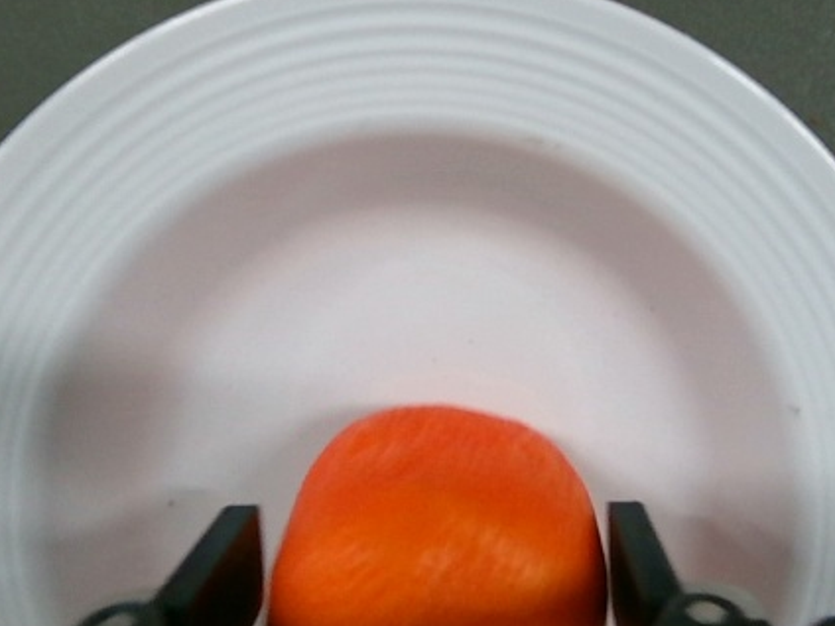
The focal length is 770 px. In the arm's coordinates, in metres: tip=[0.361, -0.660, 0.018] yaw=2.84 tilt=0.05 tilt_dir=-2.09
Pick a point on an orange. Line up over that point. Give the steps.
Orange: at (434, 571)
Going straight down, the gripper lands at: (436, 566)
Gap right in the image ≈ 0.002 m
Gap up in the image ≈ 0.015 m
Image right, in the arm's axes = (cos(yaw), sin(yaw)) = (cos(2.84), sin(2.84)) = (-0.955, 0.297)
Image up, in the arm's axes = (-sin(yaw), cos(yaw)) = (-0.297, -0.955)
Move = gap right * image right + gap up * image up = 0.002 * (-0.955, 0.297) + 0.015 * (-0.297, -0.955) = (-0.006, -0.014) m
Target = tip + move = (0.361, -0.660) + (-0.006, -0.014) = (0.355, -0.674) m
Length of the move = sqrt((-0.006)^2 + (-0.014)^2) = 0.015 m
Lined up before the move (within 0.02 m)? 0.015 < 0.02, so yes
